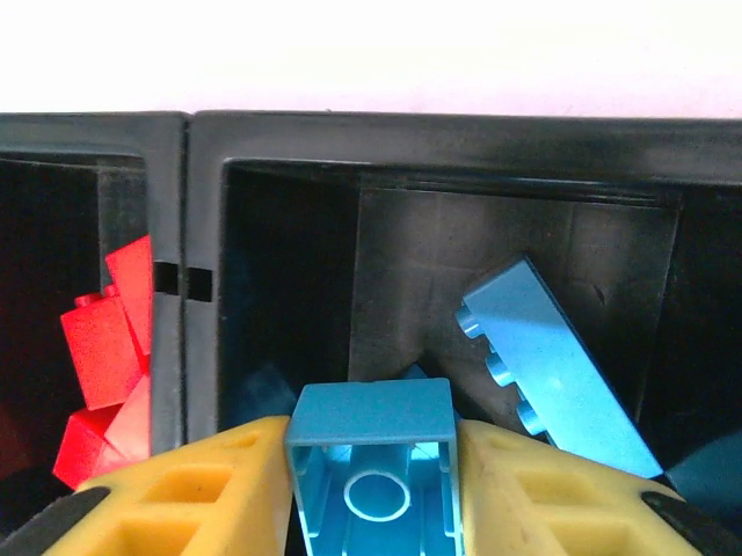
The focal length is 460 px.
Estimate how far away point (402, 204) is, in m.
0.15
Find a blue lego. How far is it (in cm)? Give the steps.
Location: (373, 463)
Edge pixels: (291, 473), (457, 465)
Span in the image = sqrt((457 - 291)^2 + (473 - 465)^2) = 166 px
True span: about 3.0 cm
Depth = focal length * true span / span in the image = 460 * 3.0 / 166 = 8.3 cm
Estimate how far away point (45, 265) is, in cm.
18.0
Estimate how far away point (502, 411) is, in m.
0.15
